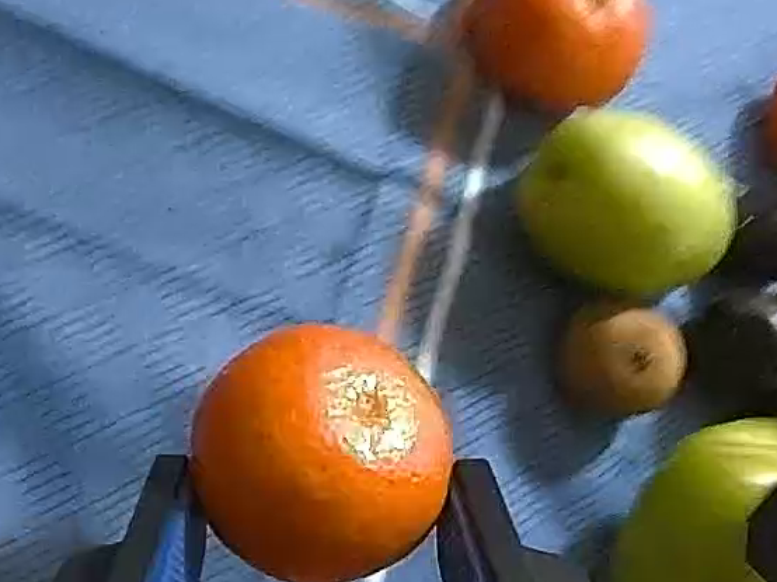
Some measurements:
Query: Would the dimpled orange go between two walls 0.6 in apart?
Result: no
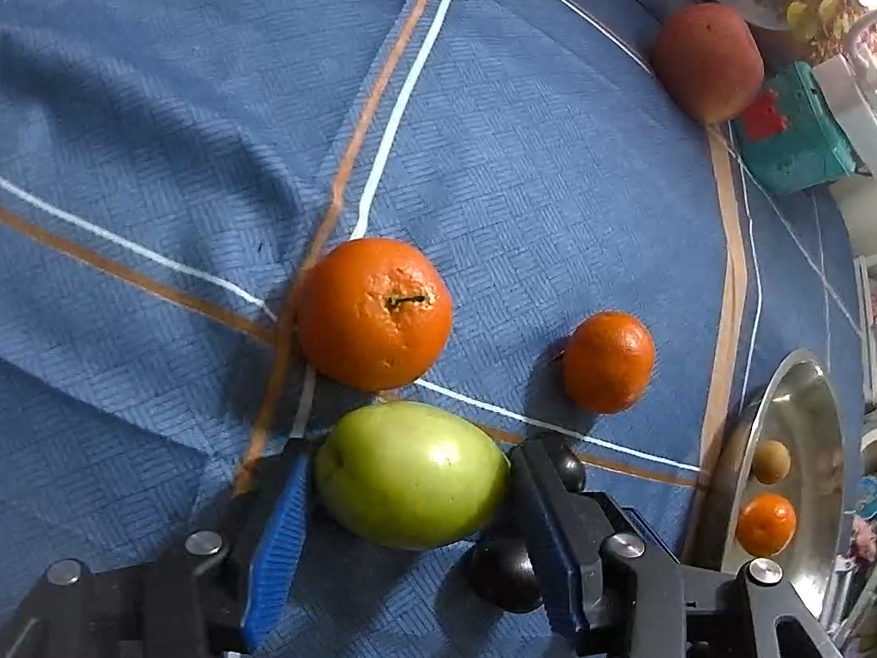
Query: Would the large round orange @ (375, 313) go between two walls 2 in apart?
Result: yes
